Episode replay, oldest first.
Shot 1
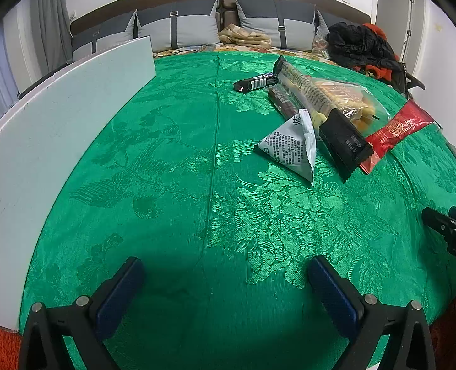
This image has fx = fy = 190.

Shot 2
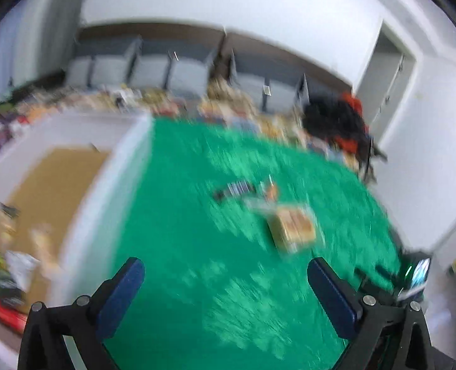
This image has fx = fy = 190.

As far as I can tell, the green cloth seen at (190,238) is 303 millimetres from the camera.
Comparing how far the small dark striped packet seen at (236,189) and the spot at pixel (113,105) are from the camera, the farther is the spot at pixel (113,105).
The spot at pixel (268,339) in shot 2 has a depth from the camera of 201 millimetres.
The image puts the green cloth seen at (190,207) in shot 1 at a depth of 134 millimetres.
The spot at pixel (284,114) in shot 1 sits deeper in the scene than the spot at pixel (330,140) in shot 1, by 54 millimetres.
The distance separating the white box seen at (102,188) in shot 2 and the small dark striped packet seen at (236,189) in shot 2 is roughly 270 millimetres.
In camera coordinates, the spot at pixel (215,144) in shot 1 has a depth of 181 millimetres.
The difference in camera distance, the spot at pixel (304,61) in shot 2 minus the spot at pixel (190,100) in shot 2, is 203 millimetres.
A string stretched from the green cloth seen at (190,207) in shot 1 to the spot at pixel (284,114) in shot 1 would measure 161 millimetres.
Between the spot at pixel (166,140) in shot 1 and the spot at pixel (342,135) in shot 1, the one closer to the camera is the spot at pixel (342,135) in shot 1.
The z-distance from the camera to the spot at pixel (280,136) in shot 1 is 151 millimetres.
